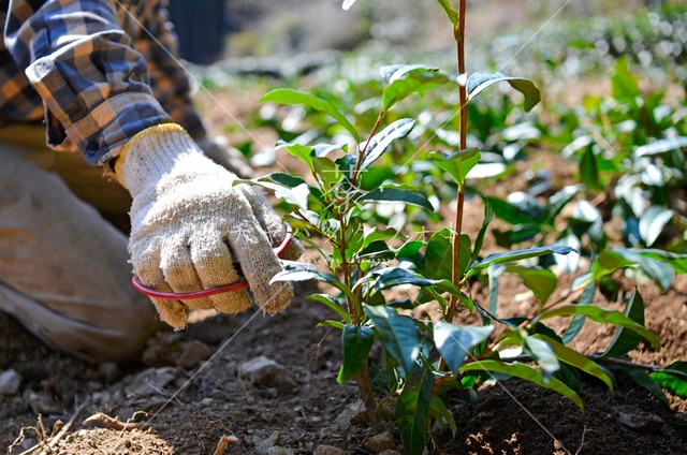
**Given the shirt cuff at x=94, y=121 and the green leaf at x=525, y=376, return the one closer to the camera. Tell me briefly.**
It looks like the green leaf is nearer.

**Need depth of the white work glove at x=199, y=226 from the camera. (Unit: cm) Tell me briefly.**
It's roughly 85.0cm from the lens.

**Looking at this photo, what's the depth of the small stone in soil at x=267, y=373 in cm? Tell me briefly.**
97.1cm from the camera.

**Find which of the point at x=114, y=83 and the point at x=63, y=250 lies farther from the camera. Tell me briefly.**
the point at x=63, y=250

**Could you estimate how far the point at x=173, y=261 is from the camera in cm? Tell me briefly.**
Somewhere near 83.3cm.

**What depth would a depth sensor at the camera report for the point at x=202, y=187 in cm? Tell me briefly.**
It's about 87.5cm away.

